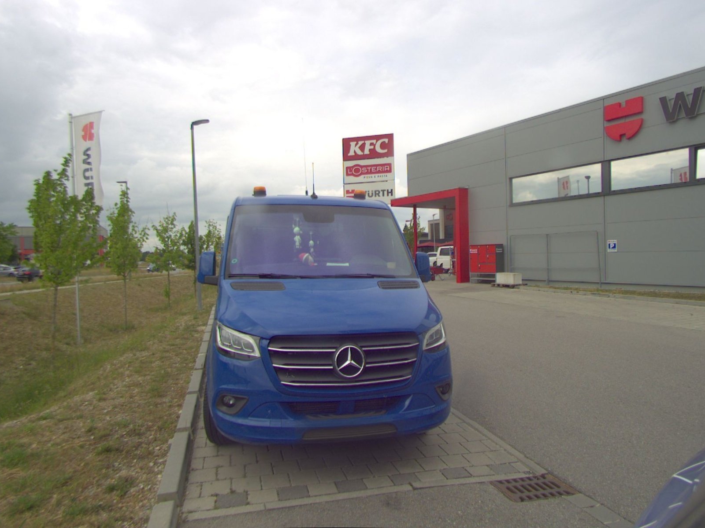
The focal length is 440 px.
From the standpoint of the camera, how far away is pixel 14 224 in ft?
21.5

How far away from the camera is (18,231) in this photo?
6.64 meters

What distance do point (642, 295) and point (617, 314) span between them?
330 centimetres

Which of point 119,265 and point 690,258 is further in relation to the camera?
point 119,265

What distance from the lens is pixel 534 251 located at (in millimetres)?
18276

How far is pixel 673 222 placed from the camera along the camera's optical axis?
14.4 metres

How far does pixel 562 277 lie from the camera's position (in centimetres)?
1735

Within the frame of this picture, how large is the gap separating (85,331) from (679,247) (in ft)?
69.8

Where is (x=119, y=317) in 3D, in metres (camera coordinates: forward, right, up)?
(21.39, -11.65, -2.57)

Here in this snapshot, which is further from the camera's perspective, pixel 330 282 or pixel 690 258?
pixel 690 258

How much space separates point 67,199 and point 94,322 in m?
8.03

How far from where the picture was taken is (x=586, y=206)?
54.1 ft

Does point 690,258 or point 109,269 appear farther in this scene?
point 109,269

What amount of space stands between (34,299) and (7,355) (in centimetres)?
637

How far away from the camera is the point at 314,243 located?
4.20 meters

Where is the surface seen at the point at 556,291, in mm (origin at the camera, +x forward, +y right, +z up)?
(14735, 6707, -881)

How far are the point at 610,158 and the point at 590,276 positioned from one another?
163 inches

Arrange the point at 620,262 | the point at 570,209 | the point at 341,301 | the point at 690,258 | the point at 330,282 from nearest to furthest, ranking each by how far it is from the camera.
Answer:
1. the point at 341,301
2. the point at 330,282
3. the point at 690,258
4. the point at 620,262
5. the point at 570,209

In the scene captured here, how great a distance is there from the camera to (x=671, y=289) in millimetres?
13585

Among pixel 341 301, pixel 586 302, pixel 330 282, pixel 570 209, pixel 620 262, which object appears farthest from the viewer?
pixel 570 209

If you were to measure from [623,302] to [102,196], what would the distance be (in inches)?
641

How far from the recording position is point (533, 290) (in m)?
15.5

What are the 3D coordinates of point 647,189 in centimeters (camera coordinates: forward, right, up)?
(1487, 976, 239)
